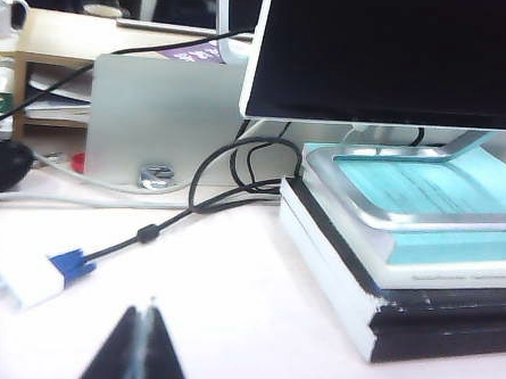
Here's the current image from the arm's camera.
how far forward must the claw go to be level with the white adapter located at (41, 275)
Tell me briefly.
Answer:
Looks like 26.1 centimeters.
What is the lateral distance, with direction, from the gripper tips to the white adapter located at (41, 275)? Tell me briefly.
Answer:
Roughly 12.5 centimeters left for the white adapter located at (41, 275).
